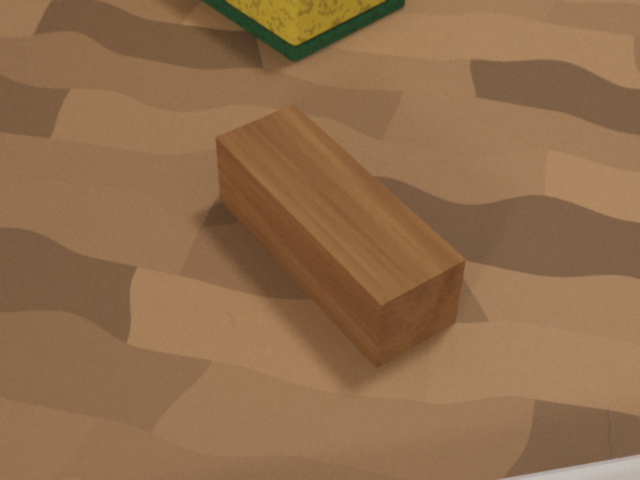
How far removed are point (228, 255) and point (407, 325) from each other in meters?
0.061

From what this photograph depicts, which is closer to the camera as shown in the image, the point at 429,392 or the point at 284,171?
the point at 429,392

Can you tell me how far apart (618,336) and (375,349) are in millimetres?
67

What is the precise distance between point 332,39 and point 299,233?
0.389 feet

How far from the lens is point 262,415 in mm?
256

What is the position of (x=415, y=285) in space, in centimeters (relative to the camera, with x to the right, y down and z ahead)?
(2.4, 1.1, 25.4)

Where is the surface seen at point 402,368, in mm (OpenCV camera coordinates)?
(21, 33, 267)

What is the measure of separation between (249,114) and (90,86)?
57 millimetres

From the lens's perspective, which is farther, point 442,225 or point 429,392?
point 442,225

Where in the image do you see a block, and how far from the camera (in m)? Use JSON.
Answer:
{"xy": [339, 234], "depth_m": 0.266}

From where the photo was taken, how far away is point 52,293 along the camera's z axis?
283 millimetres

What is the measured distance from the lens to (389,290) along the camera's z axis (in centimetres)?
25.2

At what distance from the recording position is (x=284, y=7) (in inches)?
13.69

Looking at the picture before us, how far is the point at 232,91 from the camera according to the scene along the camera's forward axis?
0.349 m

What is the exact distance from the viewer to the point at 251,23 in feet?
1.210

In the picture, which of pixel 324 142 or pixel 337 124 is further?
pixel 337 124

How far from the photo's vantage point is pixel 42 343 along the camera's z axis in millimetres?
271

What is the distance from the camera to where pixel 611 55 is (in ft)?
1.205
